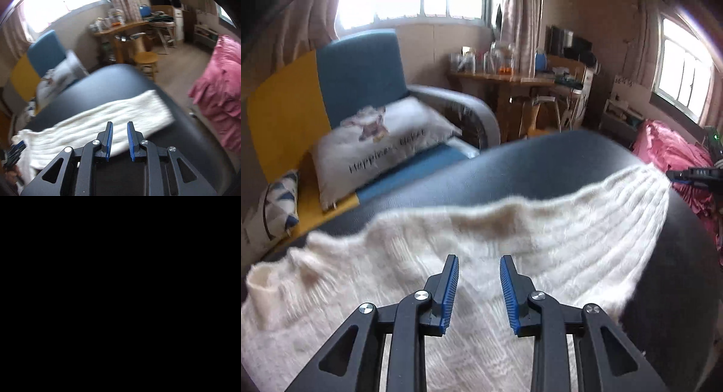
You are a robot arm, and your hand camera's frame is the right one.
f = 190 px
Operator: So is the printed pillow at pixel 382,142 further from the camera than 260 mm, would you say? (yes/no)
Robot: Yes
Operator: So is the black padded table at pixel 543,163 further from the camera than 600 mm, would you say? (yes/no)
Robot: No
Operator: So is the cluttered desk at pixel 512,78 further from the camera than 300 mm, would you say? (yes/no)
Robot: Yes
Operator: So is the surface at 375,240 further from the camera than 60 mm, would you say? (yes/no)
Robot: Yes
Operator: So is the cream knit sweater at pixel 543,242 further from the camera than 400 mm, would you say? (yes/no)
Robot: No
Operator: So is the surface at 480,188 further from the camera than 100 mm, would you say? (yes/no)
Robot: Yes
